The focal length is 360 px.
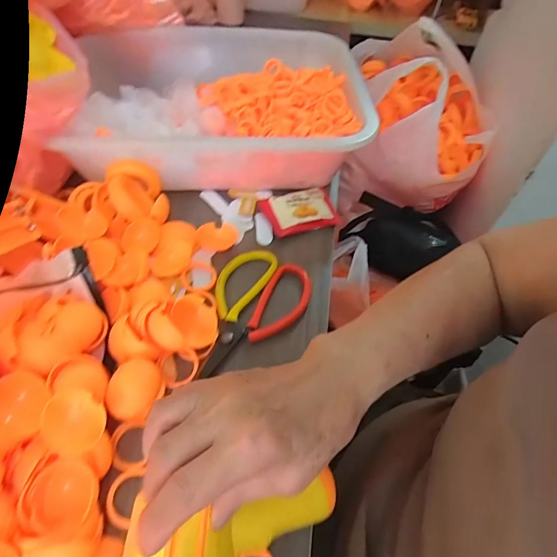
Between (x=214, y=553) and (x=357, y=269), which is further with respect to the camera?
(x=357, y=269)

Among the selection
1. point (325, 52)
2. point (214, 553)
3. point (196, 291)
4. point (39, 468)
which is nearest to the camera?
point (214, 553)

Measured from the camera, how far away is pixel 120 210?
0.375 m

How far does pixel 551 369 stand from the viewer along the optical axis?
15.7cm

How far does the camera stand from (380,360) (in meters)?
0.221

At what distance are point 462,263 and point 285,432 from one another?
0.636ft

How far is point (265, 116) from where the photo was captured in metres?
0.419

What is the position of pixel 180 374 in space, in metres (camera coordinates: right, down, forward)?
(-0.084, 0.082, 0.309)

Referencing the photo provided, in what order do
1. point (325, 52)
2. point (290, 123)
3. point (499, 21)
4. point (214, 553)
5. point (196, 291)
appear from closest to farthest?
point (214, 553) < point (196, 291) < point (290, 123) < point (325, 52) < point (499, 21)

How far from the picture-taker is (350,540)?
245 mm

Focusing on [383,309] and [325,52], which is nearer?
[383,309]

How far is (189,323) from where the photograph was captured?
12.40 inches

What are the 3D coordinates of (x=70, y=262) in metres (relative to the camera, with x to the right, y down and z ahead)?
(-0.169, -0.013, 0.296)

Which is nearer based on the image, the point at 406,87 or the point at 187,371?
the point at 187,371

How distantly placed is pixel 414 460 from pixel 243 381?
168 millimetres

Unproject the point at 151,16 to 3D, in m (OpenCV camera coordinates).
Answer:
(-0.184, -0.378, 0.526)

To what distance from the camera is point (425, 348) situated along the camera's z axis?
0.799 ft

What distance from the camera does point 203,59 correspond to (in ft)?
1.867

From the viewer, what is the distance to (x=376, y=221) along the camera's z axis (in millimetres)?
644

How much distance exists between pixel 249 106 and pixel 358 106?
0.126m

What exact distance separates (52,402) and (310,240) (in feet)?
0.940

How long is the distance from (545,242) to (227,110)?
0.351m

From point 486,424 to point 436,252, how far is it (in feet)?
1.637
